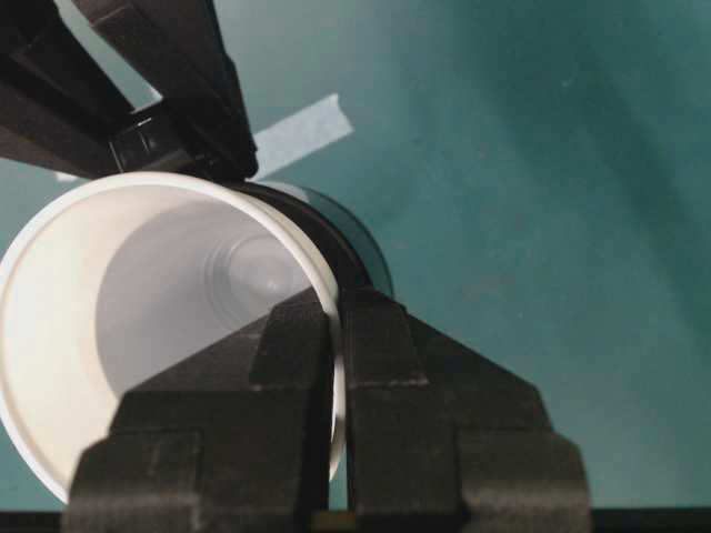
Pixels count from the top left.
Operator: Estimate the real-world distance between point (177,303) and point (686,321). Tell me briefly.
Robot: roughly 21.0 cm
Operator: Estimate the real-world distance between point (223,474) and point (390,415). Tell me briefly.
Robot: roughly 2.1 cm
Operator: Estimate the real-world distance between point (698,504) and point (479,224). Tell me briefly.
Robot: roughly 14.4 cm
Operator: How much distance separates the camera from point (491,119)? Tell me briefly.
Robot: Looks like 29.3 cm.
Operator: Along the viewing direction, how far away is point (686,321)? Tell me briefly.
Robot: Roughly 28.9 cm.
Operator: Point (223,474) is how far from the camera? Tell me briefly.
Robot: Estimated at 7.8 cm.
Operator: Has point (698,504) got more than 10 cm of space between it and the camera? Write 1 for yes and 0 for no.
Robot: 1
